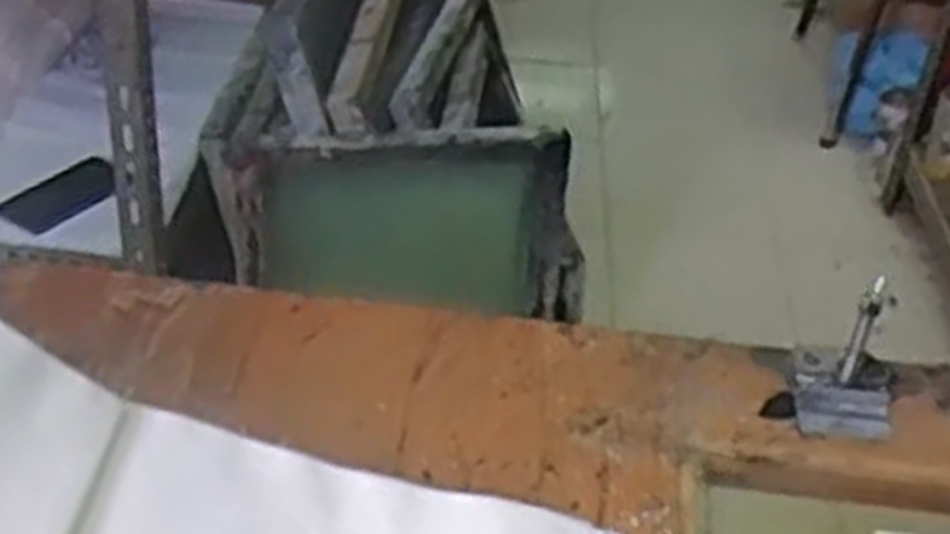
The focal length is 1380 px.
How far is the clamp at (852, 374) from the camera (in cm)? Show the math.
Endpoints: (878, 276), (868, 439)
True size ≈ 10.7 cm
Size in the image = √((878 - 868)² + (439 - 276)²) = 163 px
Distance = focal length · true size / size in the image = 1380 · 10.7 / 163 = 90.6 cm
